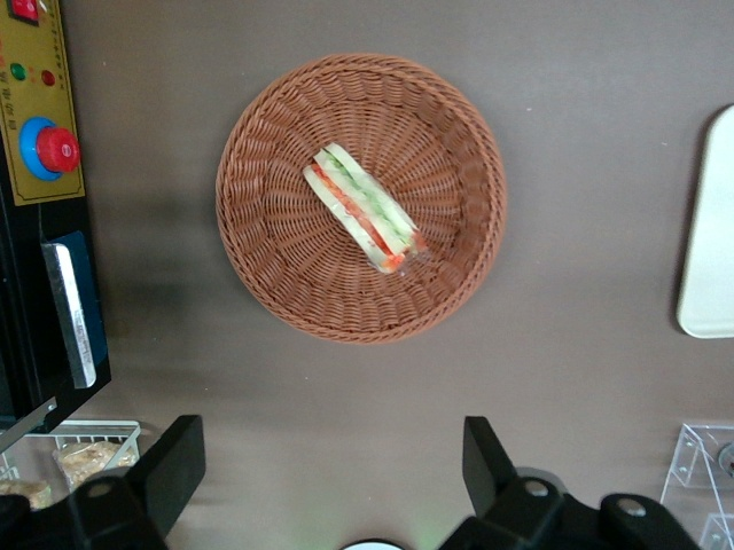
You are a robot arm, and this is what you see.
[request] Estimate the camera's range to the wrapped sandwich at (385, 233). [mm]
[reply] 392
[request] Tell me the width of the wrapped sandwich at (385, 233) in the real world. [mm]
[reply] 49
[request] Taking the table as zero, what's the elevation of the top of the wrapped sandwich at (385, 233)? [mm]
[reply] 125
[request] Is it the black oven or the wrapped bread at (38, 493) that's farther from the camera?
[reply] wrapped bread
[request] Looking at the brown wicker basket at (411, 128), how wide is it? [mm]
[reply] 289
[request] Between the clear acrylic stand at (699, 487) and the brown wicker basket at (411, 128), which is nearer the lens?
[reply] brown wicker basket
